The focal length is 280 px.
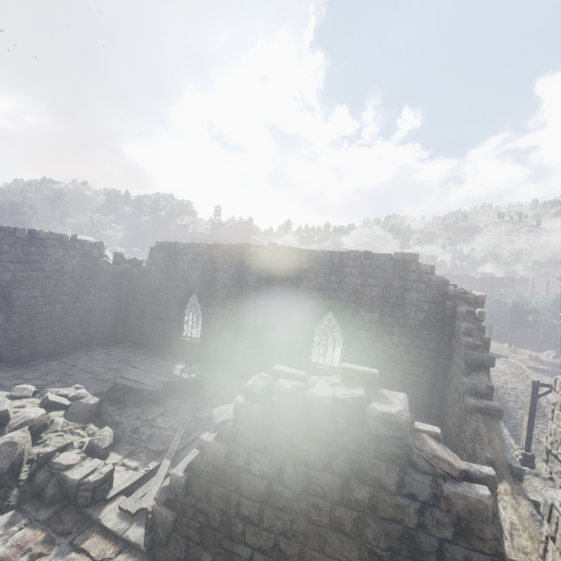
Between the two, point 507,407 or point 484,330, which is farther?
point 507,407

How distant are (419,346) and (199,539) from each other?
10.8m

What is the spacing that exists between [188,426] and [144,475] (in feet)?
8.32

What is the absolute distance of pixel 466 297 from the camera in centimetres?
1158

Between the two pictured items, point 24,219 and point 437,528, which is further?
point 24,219

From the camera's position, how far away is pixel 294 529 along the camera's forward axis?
4.39 m

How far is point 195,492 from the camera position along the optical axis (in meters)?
5.02

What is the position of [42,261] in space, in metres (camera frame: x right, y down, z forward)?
(-12.04, -0.95, 14.19)

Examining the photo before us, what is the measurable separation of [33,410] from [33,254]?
9.02 m

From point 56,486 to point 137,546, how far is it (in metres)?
2.65

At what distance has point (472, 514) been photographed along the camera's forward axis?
3.53 metres

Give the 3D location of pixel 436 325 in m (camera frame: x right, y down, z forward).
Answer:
(6.82, 1.97, 12.22)

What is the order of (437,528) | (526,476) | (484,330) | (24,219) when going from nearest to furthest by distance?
(437,528) → (484,330) → (526,476) → (24,219)

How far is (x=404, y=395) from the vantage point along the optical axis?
432cm

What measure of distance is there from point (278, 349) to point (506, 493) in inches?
401

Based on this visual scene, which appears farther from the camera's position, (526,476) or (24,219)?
(24,219)

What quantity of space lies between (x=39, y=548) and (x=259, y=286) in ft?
36.4

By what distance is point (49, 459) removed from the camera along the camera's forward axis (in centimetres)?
688

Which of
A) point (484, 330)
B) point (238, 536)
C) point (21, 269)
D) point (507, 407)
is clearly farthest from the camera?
point (507, 407)

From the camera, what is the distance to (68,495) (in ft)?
21.1

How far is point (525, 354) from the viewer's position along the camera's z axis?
126 ft

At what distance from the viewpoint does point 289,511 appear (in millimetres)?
4406

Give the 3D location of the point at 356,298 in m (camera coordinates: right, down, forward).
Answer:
(3.61, 0.86, 13.35)
